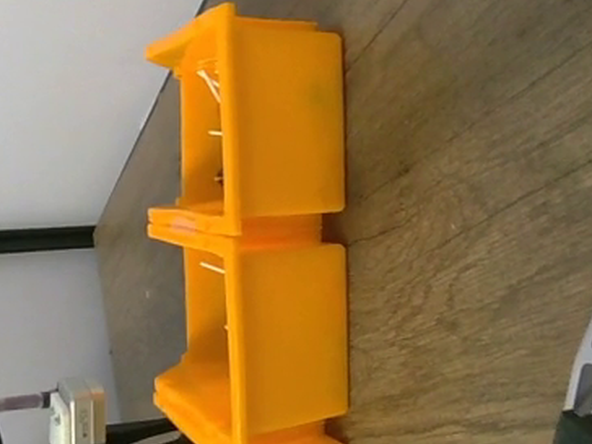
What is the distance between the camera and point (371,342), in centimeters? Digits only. 36.0
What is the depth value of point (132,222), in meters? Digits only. 0.762
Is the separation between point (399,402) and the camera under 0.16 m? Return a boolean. False
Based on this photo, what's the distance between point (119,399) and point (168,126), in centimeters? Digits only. 42.5
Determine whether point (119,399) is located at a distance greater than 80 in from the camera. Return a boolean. False
